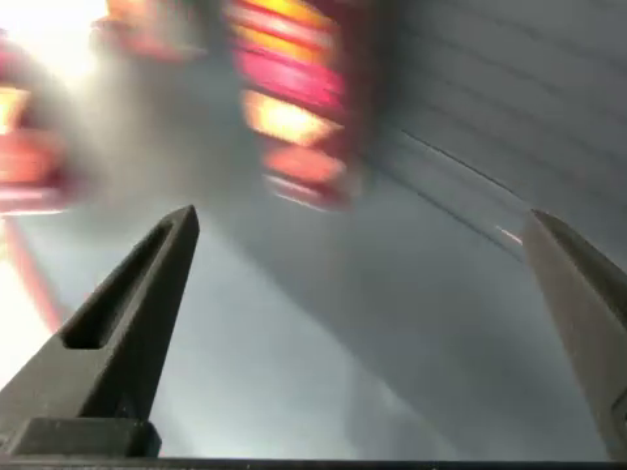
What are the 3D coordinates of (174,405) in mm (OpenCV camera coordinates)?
(-95, 117, 298)

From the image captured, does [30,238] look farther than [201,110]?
No

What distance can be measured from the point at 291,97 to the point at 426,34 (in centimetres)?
10.4

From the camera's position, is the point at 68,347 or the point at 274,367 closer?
the point at 68,347

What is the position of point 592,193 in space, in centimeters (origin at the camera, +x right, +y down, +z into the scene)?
(18.6, -2.8, 27.5)

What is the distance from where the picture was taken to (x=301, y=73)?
0.938ft

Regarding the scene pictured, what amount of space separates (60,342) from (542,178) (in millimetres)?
307

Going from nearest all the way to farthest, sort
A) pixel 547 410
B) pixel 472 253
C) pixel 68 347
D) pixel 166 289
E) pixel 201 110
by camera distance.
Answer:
pixel 68 347
pixel 166 289
pixel 547 410
pixel 472 253
pixel 201 110

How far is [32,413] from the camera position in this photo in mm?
67

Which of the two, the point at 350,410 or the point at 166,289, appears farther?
the point at 350,410

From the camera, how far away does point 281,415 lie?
0.288 meters

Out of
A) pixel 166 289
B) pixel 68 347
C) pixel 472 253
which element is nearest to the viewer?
pixel 68 347

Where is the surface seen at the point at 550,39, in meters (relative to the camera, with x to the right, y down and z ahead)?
(0.141, -0.116, 0.245)

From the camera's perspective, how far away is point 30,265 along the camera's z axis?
366 mm

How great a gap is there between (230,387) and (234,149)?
23.7 cm

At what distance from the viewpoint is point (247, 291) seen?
1.127 feet

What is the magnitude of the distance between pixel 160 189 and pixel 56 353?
1.159 feet

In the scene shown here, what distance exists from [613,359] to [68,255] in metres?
0.394

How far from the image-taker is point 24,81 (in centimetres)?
52.6

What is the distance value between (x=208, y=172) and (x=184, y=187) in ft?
0.087

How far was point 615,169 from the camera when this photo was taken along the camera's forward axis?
25.7 centimetres

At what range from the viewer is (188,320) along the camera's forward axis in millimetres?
334

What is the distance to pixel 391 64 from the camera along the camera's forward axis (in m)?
0.325
